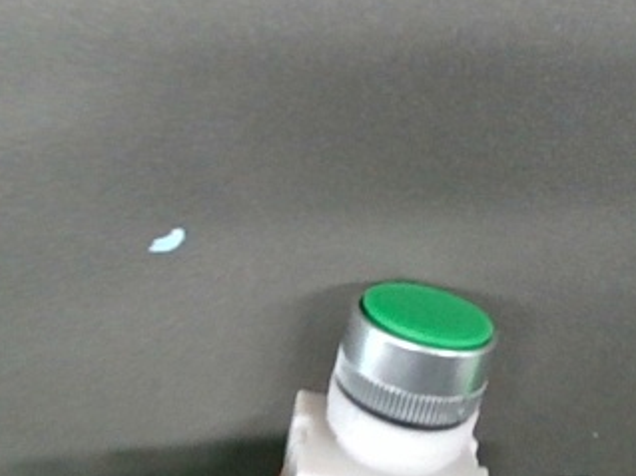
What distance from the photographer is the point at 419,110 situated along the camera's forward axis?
139 mm

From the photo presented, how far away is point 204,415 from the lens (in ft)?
0.517

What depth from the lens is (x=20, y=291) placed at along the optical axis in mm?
148

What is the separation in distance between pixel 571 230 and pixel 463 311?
2.8 centimetres

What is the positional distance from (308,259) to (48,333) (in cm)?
5.1

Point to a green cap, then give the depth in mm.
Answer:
[427,315], 135 mm

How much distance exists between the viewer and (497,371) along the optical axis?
156 mm

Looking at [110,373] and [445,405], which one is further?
[110,373]

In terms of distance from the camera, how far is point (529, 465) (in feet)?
0.535

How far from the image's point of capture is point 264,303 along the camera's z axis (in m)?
0.150

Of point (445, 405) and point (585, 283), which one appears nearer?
point (445, 405)

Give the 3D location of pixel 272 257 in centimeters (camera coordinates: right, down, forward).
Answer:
(-0.8, 0.4, 14.7)

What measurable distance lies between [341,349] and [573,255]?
0.163ft

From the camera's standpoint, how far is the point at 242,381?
15.5 cm

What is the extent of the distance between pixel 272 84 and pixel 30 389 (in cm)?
7.6

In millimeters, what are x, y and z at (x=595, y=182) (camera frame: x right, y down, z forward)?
(53, -11, 143)

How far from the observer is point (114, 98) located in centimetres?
13.7
